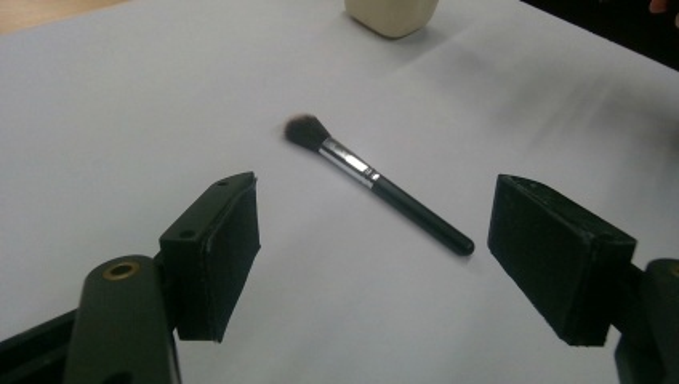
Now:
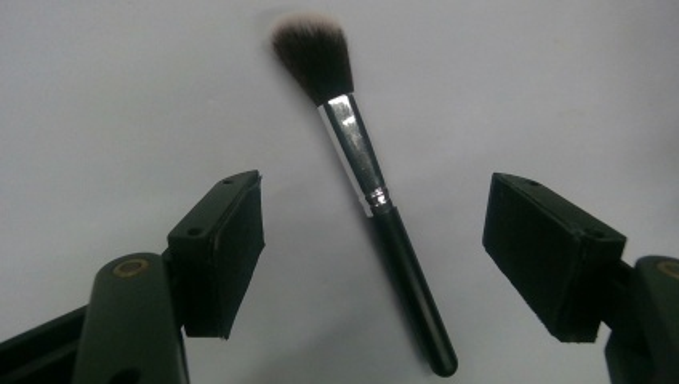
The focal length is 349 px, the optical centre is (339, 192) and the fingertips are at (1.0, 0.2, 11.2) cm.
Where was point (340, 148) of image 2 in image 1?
[341, 163]
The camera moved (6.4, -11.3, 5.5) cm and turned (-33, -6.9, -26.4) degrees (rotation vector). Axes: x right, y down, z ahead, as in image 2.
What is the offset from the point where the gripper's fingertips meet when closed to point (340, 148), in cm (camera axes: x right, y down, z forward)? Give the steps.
Same point in image 1: (341, 163)
Lens distortion: small
With the camera's turn undone = (341, 163) rotated by (33, 6.9, 26.4) degrees = (460, -54)
Parallax in y = -54 - 148 = -202 px
Pixels from centre = -54 - 192 = -246 px
Depth = (focal length · move down - pixels from centre · move ahead) / parallax = (349 · (-11.3) - (-246) · 5.5) / (-202) = (-3943.7 - (-1353)) / (-202) = -2590.7 / (-202) = 12.8 cm
Right of the camera = (x - centre x) · depth / focal length = (340 - 339) · 12.8 / 349 = 0.0 cm
Down from the camera = (y - centre y) · depth / focal length = (148 - 192) · 12.8 / 349 = -1.6 cm
Offset = (right, down, depth) - fingertips = (0.0, -1.6, 12.8) - (1.0, 0.2, 11.2) = (-1.0, -1.8, 1.6) cm
If I closed now, would that point be between the fingertips? no
